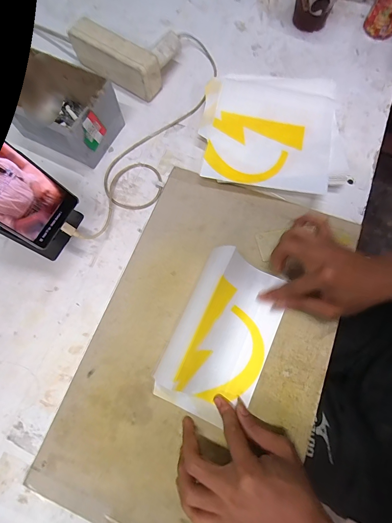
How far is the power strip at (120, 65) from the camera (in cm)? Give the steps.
Opposite edges: (67, 32), (162, 85)
Physical size ≈ 17.8 cm
Size in pixels = √((162 − 67)² + (85 − 32)²) = 109 px
Focal length ≈ 290 px
Depth = focal length × physical size / size in pixels = 290 × 17.8 / 109 = 47.4 cm
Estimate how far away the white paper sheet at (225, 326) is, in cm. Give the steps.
Opposite edges: (260, 270), (192, 415)
Physical size ≈ 18.7 cm
Size in pixels = √((260 − 192)² + (415 − 270)²) = 160 px
Depth = focal length × physical size / size in pixels = 290 × 18.7 / 160 = 33.9 cm
